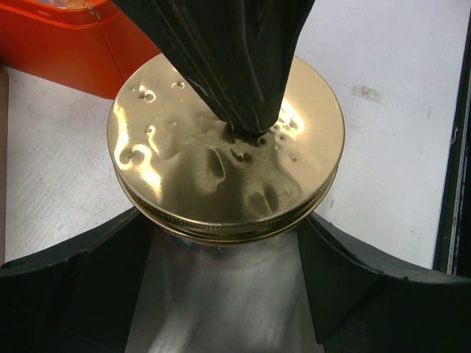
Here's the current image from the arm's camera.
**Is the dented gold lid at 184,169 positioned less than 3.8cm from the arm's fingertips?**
No.

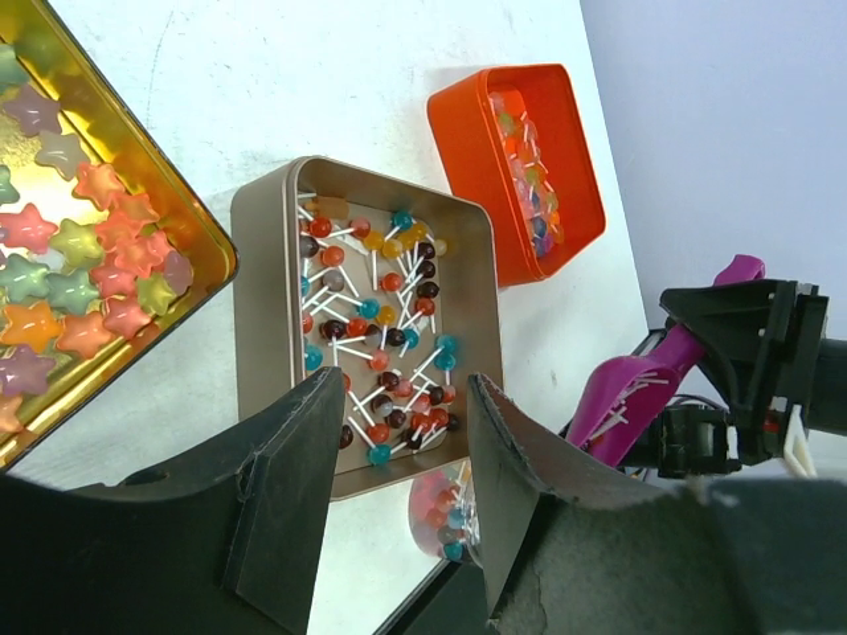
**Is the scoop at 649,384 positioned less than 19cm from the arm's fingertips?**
No.

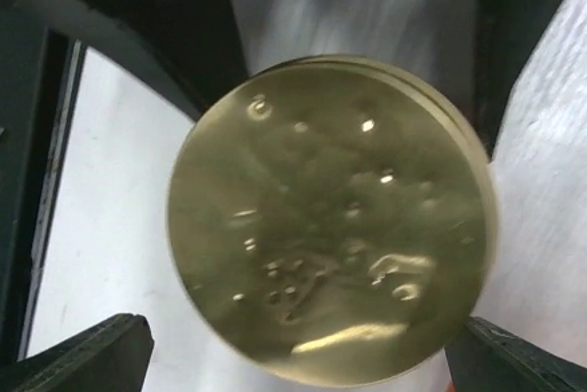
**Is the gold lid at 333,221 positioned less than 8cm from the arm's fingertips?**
Yes.

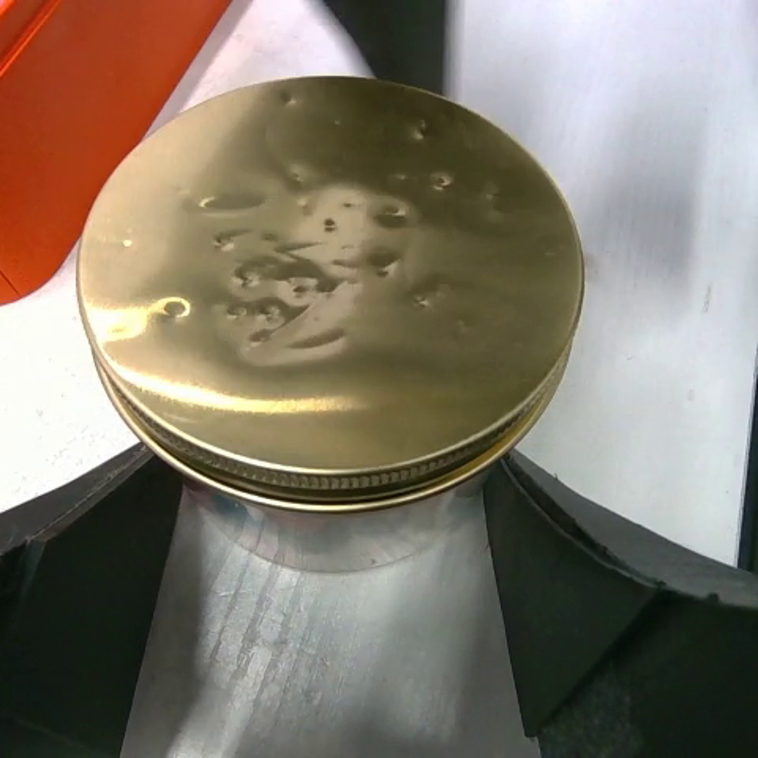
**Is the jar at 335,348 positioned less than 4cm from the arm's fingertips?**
No.

